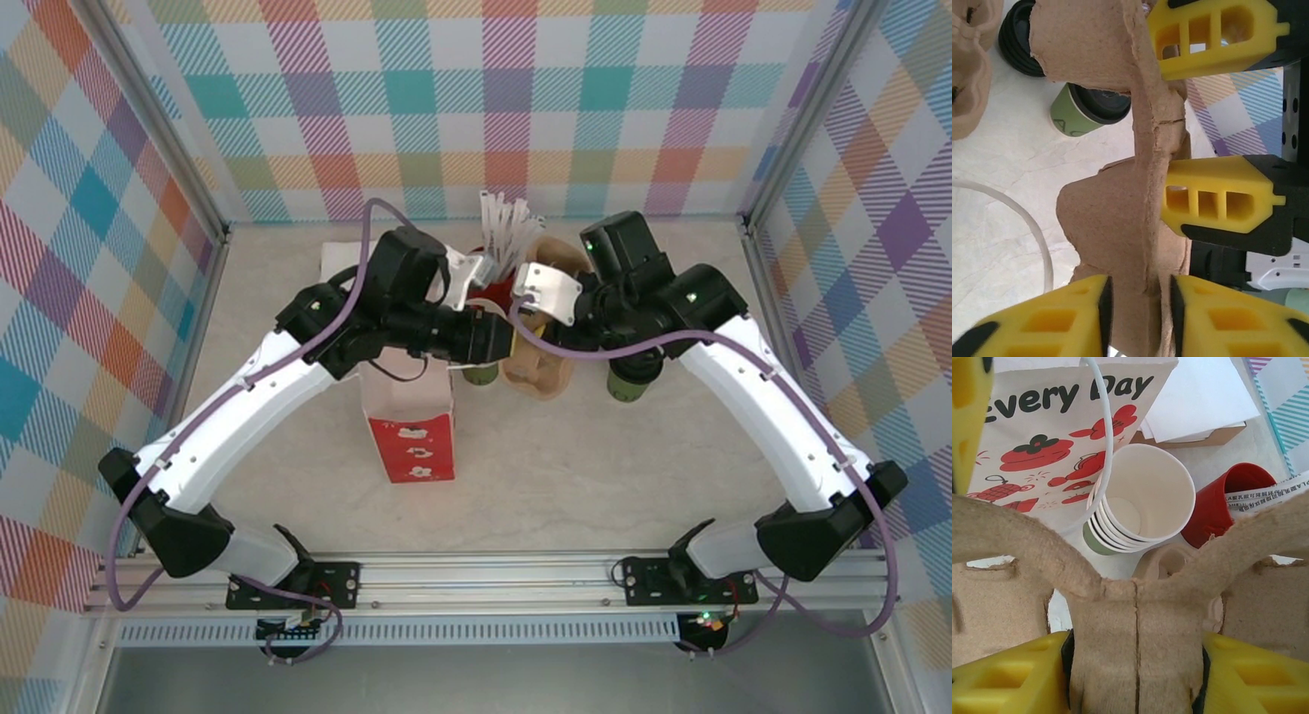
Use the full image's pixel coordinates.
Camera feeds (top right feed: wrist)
Input: State the lateral offset of the lidded green cup at (1084, 108) with respect to the gripper tips.
A. right: 66 mm
B. left: 66 mm
Output: B
Input: How much more forward travel do the fingers need to be level with the lidded green cup at (1084, 108)?
A. 138 mm
B. 284 mm
C. 584 mm
D. 1201 mm
Output: B
